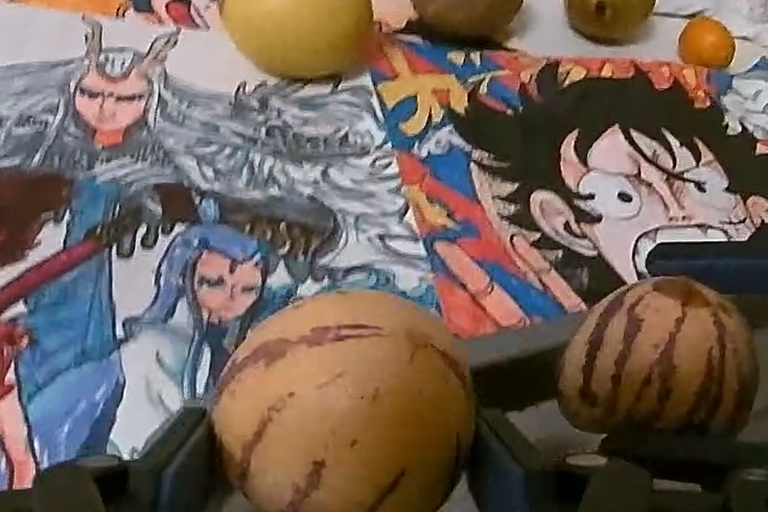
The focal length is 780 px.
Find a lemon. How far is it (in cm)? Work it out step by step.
Location: (302, 16)
Edges: (220, 15), (373, 15)
Apparent size = 373 - 220 = 153 px
Real size: about 6.4 cm
Distance from the camera = focal length * real size / apparent size = 780 * 6.4 / 153 = 32.6 cm
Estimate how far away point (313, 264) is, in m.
0.251
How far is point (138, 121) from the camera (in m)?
0.287
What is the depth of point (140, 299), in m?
0.220
